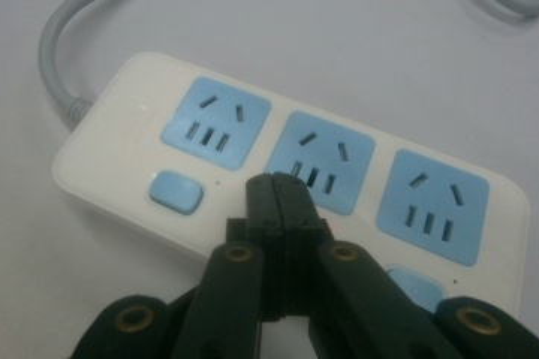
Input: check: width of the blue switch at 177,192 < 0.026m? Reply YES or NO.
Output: YES
